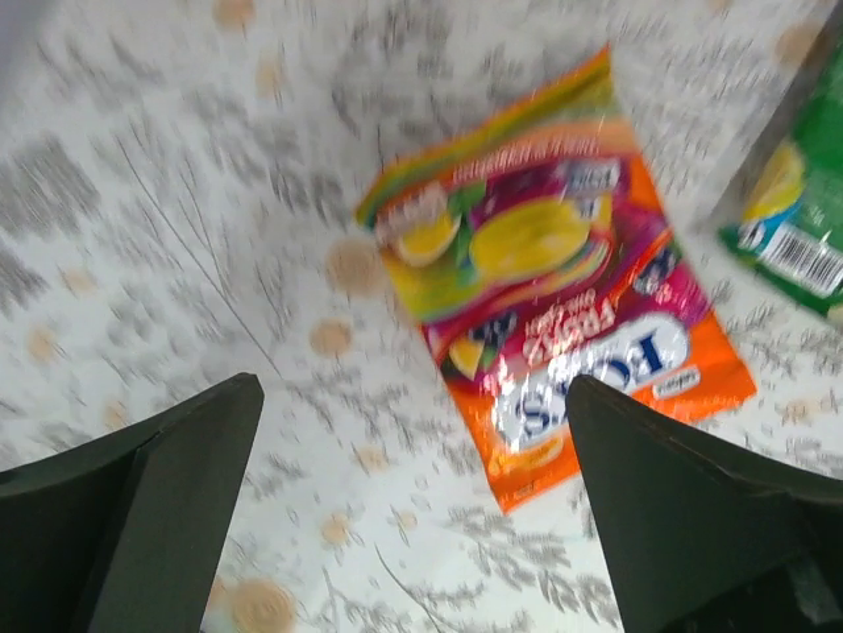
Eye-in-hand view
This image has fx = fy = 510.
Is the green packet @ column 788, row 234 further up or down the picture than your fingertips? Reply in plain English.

The green packet @ column 788, row 234 is further up in the picture.

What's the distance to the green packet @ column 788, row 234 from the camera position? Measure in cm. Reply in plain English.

Roughly 21.8 centimetres.

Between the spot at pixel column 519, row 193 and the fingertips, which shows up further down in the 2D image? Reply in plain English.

In the 2D image, the fingertips appear further down.

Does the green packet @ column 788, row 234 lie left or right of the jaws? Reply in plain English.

From what I can see, right.

